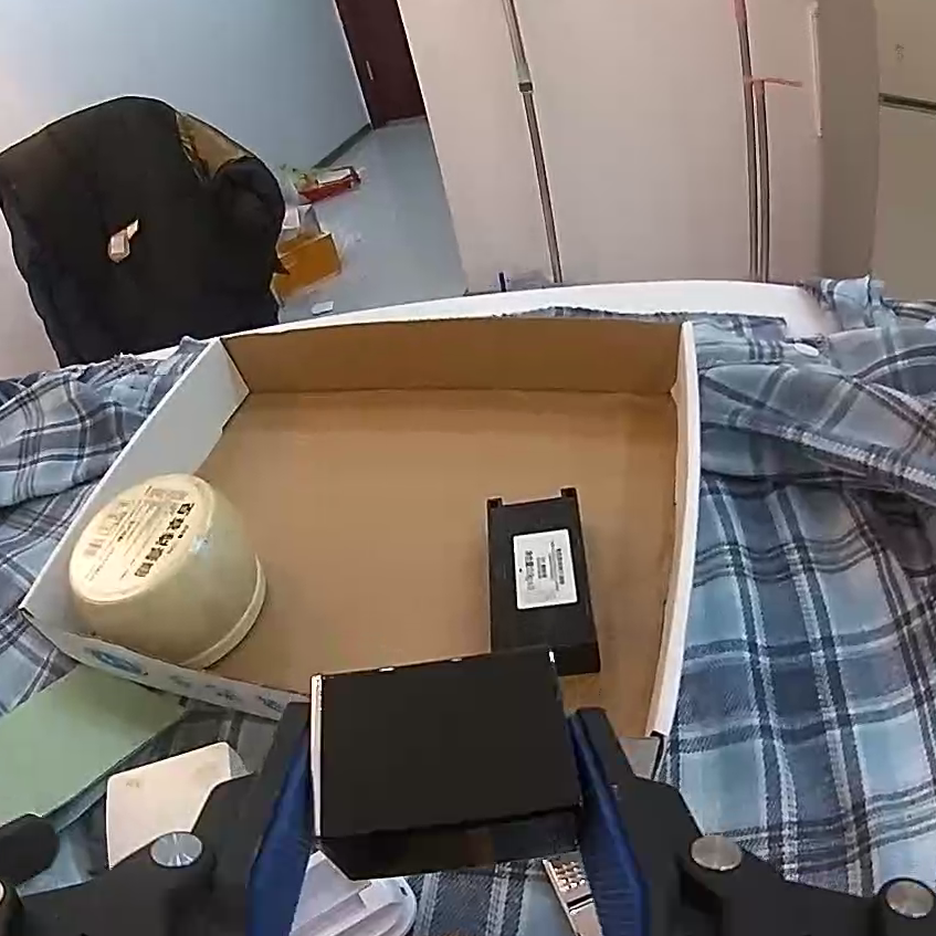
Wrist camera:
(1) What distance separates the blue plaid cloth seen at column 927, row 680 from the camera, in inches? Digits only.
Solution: 7
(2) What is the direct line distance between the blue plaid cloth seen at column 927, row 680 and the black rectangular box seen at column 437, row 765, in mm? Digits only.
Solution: 180
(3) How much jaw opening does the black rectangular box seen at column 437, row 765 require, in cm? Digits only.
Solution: 4
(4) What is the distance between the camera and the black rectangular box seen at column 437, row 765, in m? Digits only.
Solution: 0.10
